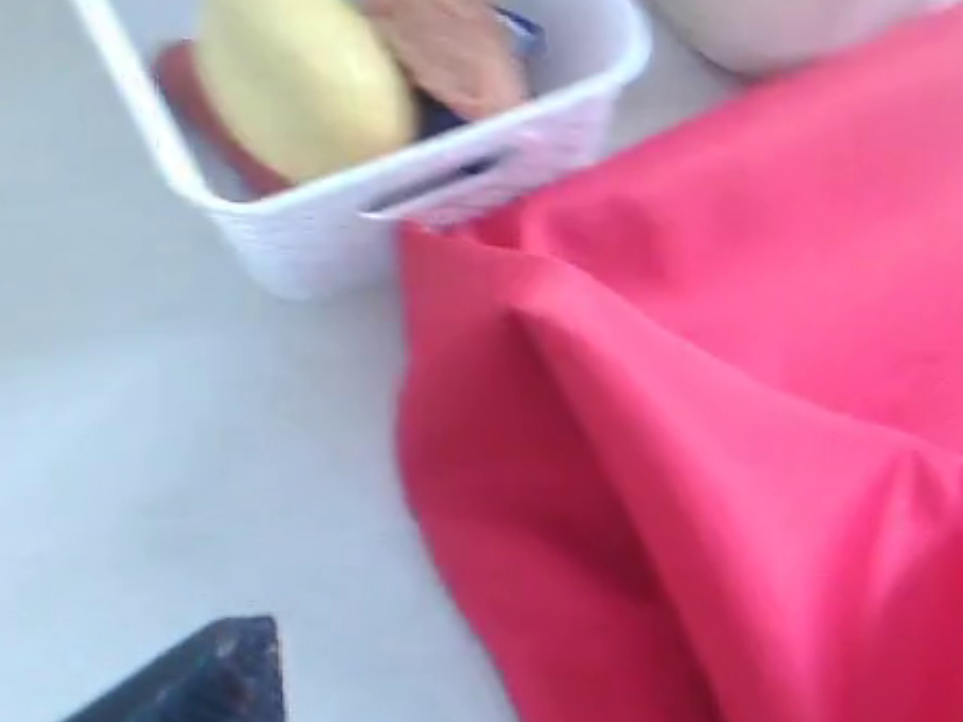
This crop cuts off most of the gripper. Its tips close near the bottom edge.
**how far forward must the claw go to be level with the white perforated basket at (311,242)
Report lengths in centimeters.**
about 22.8 cm

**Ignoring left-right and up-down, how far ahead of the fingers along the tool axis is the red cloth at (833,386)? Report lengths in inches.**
about 10.7 in

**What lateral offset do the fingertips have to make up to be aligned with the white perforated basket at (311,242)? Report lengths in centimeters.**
left 10.3 cm

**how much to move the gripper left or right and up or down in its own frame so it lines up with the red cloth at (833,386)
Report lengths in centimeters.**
right 7.0 cm, then down 5.7 cm

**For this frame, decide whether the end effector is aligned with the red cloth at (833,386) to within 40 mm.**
no

